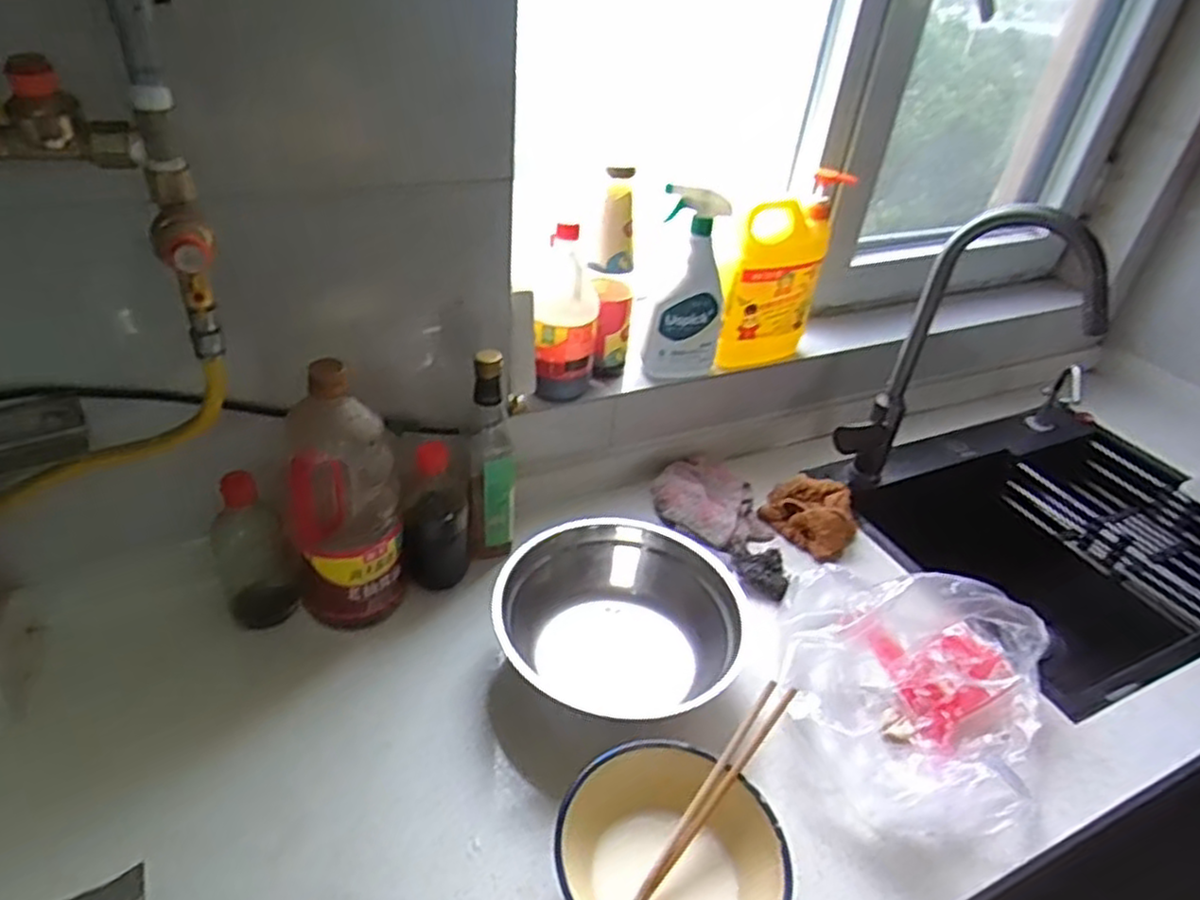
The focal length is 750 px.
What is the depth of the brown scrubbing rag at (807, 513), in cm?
97.9
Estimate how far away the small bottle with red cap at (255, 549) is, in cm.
76.0
